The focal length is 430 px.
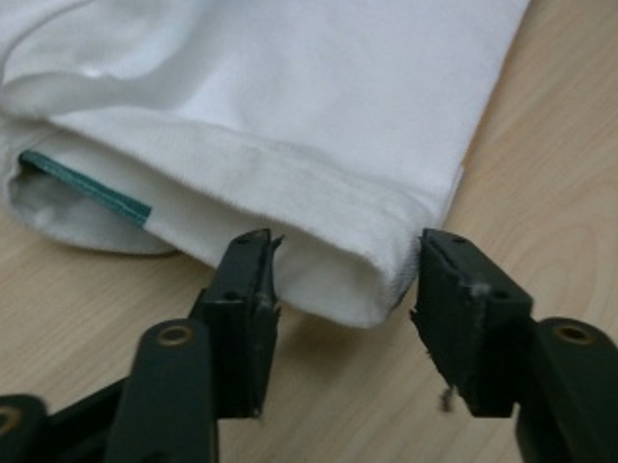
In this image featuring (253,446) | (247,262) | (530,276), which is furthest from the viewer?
(530,276)

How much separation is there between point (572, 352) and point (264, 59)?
0.442 ft

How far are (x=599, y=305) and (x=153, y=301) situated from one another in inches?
5.84

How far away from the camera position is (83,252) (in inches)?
5.36

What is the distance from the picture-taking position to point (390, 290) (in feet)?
0.287

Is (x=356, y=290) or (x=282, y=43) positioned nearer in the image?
(x=356, y=290)

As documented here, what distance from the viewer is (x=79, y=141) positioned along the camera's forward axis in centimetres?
10.4

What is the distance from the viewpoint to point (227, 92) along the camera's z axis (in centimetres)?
14.1

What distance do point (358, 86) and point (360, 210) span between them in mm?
85

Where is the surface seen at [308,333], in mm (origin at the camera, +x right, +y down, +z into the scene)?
(0, 31, 130)

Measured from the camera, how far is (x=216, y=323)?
0.069 metres

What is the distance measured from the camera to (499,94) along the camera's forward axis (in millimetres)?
193

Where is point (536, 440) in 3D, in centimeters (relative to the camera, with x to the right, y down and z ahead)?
(3.5, 3.2, 6.5)

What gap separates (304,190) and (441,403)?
0.257 feet

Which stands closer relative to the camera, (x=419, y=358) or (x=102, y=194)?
(x=102, y=194)

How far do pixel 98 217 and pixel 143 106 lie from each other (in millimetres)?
37

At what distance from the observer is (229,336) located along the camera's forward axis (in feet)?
0.228

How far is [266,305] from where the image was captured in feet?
0.258

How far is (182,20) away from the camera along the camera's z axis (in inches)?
5.85

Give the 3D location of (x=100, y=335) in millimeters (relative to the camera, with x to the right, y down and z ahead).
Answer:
(-61, 30, 124)

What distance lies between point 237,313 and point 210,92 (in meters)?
0.094

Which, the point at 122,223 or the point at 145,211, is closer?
the point at 145,211

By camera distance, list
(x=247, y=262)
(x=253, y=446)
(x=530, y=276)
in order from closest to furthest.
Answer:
(x=247, y=262)
(x=253, y=446)
(x=530, y=276)
